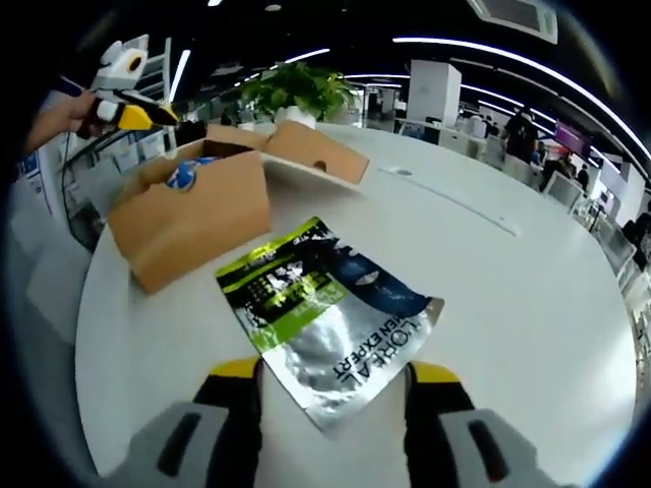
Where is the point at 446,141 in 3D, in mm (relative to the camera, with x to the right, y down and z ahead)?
(1566, -1674, 2346)

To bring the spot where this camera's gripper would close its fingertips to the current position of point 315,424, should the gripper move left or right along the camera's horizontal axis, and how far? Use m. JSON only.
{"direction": "left", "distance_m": 0.021}

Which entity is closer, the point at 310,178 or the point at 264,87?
the point at 310,178

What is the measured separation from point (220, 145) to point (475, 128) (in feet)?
18.040

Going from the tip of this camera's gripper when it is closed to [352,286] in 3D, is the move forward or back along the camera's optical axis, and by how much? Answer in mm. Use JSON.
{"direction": "forward", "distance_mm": 38}

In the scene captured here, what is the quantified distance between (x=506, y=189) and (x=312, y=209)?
1.775ft

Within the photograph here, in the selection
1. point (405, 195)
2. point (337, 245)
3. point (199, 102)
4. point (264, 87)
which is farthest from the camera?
point (199, 102)

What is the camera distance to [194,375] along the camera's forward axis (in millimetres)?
104

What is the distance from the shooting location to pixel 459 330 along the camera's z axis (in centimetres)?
13.5

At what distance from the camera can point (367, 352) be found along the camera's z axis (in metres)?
0.125

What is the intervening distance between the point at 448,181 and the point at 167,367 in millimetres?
515

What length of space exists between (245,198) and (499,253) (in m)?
0.294

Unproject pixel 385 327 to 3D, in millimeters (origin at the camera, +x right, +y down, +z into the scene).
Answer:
(35, 45, 138)

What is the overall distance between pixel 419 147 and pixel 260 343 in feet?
2.594

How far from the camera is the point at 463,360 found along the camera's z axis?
0.117 m

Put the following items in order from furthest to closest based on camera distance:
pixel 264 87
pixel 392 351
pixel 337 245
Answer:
1. pixel 264 87
2. pixel 337 245
3. pixel 392 351

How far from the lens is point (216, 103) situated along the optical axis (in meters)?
4.260

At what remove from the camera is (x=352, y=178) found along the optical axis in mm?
267

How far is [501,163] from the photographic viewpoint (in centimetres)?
187.9

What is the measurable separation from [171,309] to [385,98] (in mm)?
6888

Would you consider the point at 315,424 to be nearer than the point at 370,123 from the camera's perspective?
Yes

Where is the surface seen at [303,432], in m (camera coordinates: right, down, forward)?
(-0.016, 0.092, 0.087)

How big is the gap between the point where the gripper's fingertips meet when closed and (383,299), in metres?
0.048

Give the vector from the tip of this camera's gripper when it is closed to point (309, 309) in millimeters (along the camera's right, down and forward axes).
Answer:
(-28, -21, 22)

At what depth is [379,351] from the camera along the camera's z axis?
12.6 cm

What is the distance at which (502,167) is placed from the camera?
5.892 feet

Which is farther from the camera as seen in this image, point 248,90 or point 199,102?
point 199,102
